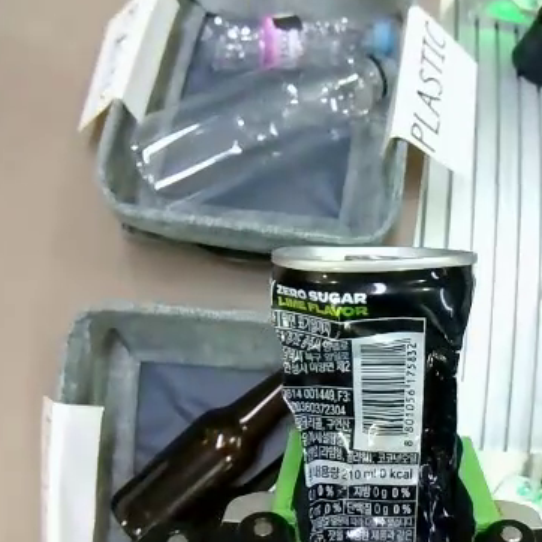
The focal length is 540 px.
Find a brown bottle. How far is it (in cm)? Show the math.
Location: (211, 454)
Edge pixels: (184, 431), (231, 482)
Span in pixels = √((231 − 184)² + (482 − 431)²) = 69 px
Real span ≈ 5.0 cm
Depth = focal length × real span ÷ span in pixels = 540 × 5.0 ÷ 69 = 39.1 cm
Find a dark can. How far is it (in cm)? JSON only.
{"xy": [367, 319], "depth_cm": 11.5}
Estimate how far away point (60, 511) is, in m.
0.345
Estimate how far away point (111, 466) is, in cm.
41.5
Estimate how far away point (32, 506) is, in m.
0.418
